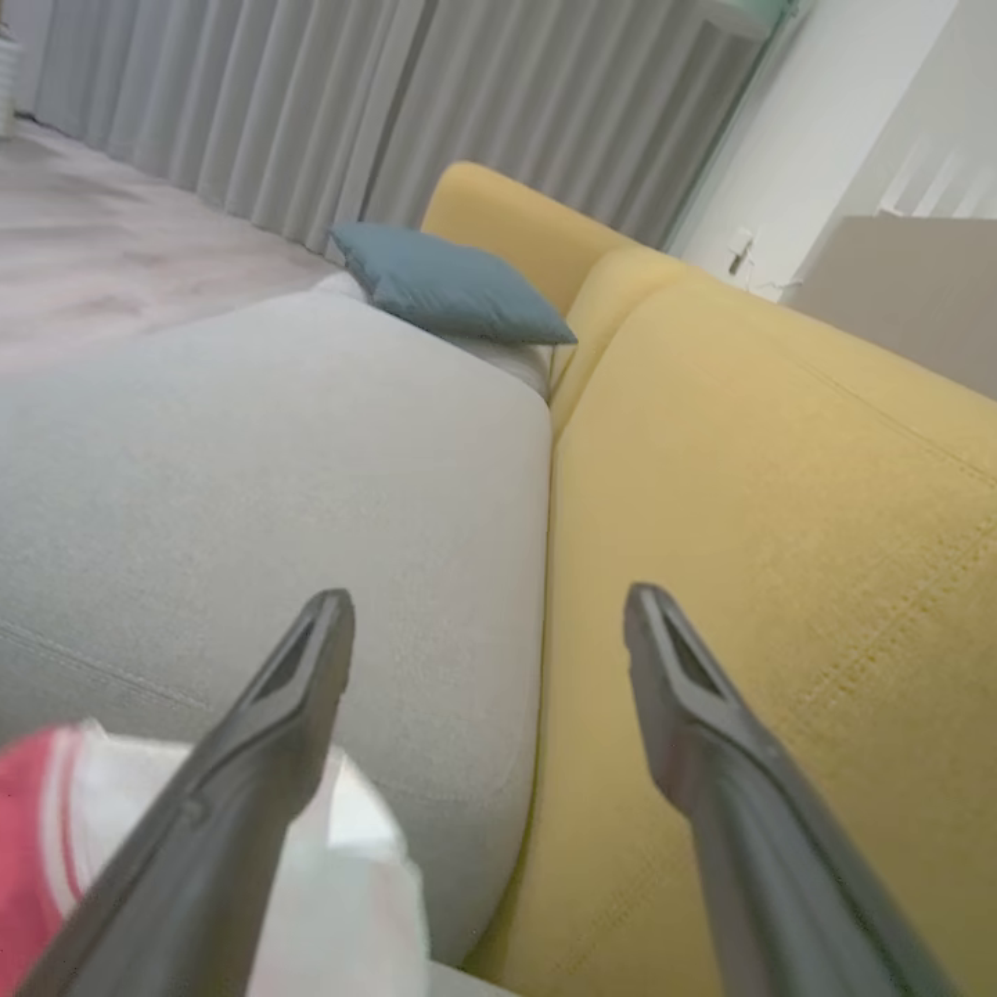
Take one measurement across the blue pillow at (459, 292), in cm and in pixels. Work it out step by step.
Actual span ~ 50.0 cm
Edge pixels: (345, 257), (565, 325)
Span in the image = sqrt((565 - 345)**2 + (325 - 257)**2) = 230 px
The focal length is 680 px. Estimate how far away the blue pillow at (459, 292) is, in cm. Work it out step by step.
Distance = focal length * actual span / span in the image = 680 * 50.0 / 230 = 147.8 cm
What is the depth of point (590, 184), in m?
3.10
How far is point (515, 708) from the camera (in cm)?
53.0
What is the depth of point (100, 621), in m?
0.42
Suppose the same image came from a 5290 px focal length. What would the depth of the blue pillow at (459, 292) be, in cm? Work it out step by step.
Distance = focal length * actual span / span in the image = 5290 * 50.0 / 230 = 1150.0 cm
